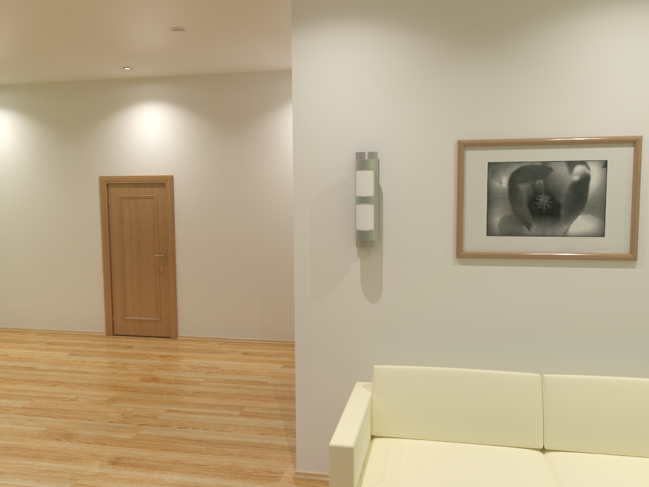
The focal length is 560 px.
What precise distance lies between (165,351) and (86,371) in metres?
0.97

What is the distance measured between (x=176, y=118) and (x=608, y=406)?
5840 millimetres

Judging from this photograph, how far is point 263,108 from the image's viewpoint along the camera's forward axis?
6.83 meters

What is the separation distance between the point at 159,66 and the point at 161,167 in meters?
1.28

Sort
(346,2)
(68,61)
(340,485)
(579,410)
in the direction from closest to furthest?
(340,485)
(579,410)
(346,2)
(68,61)

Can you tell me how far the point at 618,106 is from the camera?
3140mm

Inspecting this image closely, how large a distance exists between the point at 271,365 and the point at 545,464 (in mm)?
3732

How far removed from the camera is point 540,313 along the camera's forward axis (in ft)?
10.9

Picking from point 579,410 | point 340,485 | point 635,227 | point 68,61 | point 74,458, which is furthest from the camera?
point 68,61

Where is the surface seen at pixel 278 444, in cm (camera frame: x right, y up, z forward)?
(-34, -151, 421)

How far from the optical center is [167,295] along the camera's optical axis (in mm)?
7304

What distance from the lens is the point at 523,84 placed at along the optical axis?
3.23 metres

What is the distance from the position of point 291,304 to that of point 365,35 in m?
4.17

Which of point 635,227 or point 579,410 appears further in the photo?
point 635,227

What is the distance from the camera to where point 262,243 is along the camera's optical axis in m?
6.98

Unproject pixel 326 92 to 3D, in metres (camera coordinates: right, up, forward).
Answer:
(0.01, 0.93, 3.46)

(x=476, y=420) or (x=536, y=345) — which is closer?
(x=476, y=420)

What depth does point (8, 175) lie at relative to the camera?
7.61m

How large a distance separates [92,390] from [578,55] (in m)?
4.96

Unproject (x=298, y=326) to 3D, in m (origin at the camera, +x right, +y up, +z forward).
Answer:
(-0.17, -0.53, 3.62)

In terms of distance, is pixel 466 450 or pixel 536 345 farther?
pixel 536 345

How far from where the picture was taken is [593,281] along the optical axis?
10.6 feet

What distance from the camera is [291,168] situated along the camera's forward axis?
6820 mm
